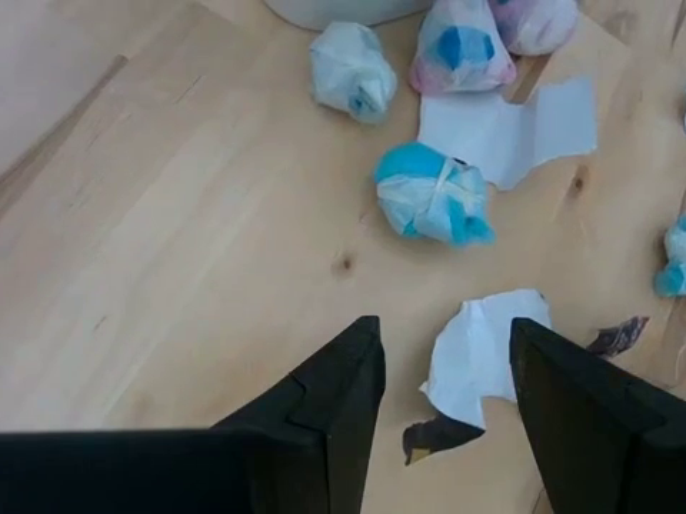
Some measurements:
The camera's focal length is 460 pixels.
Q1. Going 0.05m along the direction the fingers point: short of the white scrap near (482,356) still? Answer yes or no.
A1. yes

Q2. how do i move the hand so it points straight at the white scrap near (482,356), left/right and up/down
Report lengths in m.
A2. The offset is 0.026m to the right and 0.064m down.

